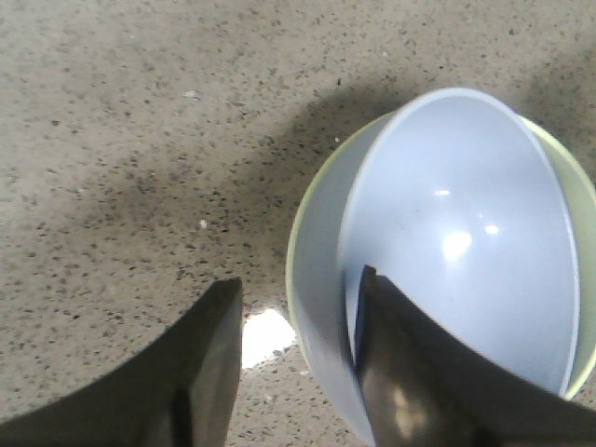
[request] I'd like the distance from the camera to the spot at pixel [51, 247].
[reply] 20.2 centimeters
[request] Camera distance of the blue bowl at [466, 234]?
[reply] 18.0 centimeters
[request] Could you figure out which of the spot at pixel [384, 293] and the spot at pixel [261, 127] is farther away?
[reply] the spot at pixel [261, 127]
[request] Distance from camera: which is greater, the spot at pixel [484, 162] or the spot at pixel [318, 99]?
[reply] the spot at pixel [318, 99]
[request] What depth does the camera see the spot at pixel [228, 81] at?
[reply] 21.6 centimeters
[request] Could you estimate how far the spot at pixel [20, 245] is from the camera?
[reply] 20.0 centimeters
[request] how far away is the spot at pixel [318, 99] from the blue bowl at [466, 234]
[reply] 9.4 centimeters
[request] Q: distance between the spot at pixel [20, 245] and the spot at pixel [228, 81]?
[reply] 11.7 centimeters
